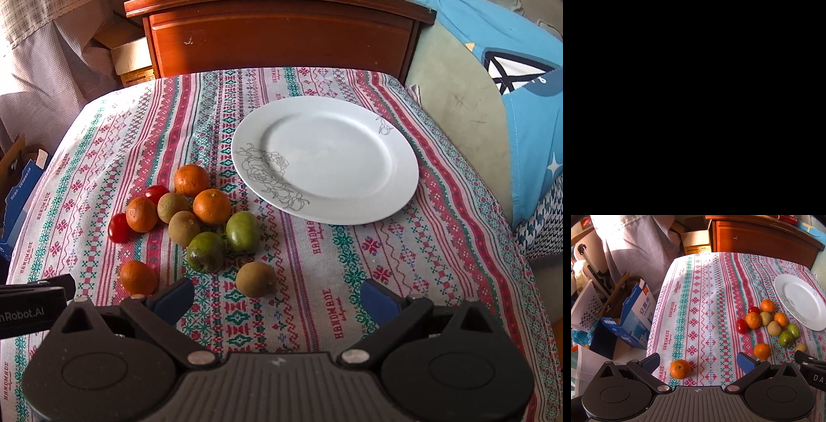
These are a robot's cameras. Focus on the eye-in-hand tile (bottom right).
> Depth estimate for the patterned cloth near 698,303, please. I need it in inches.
Depth: 10 inches.
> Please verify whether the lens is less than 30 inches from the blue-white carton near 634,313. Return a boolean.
True
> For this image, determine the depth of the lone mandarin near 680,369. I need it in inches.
I'd estimate 6 inches.
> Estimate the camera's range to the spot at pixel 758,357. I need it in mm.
Roughly 167 millimeters from the viewpoint.
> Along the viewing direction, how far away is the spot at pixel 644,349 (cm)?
That's 54 centimeters.
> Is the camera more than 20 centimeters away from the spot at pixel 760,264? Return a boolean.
True
